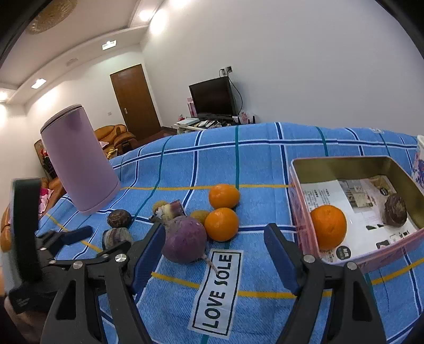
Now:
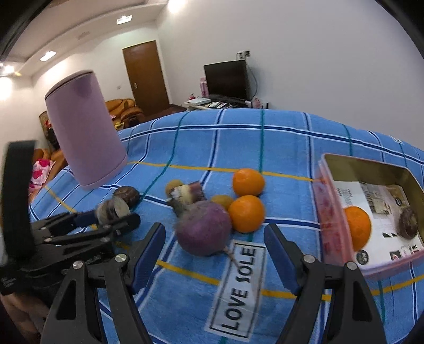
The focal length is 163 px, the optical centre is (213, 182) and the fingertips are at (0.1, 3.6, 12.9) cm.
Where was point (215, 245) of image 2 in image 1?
[192, 254]
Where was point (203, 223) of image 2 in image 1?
[178, 235]
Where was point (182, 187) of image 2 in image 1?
[164, 206]
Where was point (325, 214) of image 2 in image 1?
[297, 217]
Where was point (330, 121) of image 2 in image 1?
[303, 126]
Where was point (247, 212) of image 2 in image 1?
[221, 223]
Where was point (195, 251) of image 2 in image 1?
[177, 260]
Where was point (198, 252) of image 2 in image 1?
[180, 261]
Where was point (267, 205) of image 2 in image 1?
[243, 215]
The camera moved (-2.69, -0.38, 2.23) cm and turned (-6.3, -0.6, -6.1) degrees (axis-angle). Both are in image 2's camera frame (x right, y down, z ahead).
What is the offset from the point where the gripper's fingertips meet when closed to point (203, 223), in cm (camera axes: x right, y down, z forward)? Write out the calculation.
Match in image 1: (178, 235)
Lens distortion: small
Without the rotation = (178, 235) rotated by (6.3, 0.6, 6.1) degrees = (176, 212)
Shift in x = 176 − 203 = -27 px
Pixels from centre = 176 − 213 = -37 px
Depth = (focal length × move right − pixels from centre × move ahead) ÷ shift = (163 × (-2.69) − (-37) × 2.23) ÷ (-27) = (-438.47 − (-82.51)) ÷ (-27) = -355.96 ÷ (-27) = 13.2 cm
Right of the camera ≈ -0.9 cm
Down from the camera ≈ 3.5 cm
Offset = (right, down, depth) − fingertips = (-0.9, 3.5, 13.2) − (0.1, 3.6, 12.9) = (-1.0, -0.1, 0.3) cm
Between the fingers? yes
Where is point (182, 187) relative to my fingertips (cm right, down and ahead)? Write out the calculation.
Match in image 1: (164, 206)
Lens distortion: too large to triangulate
Depth by eye ≈ 17.9 cm
Right of the camera = (x − centre x) × depth ÷ focal length = (182 − 213) × 17.9 ÷ 163 = -3.4 cm
Down from the camera = (y − centre y) × depth ÷ focal length = (187 − 182) × 17.9 ÷ 163 = 0.5 cm
Offset = (right, down, depth) − fingertips = (-3.4, 0.5, 17.9) − (0.1, 3.6, 12.9) = (-3.5, -3.1, 5.0) cm
Between the fingers? no
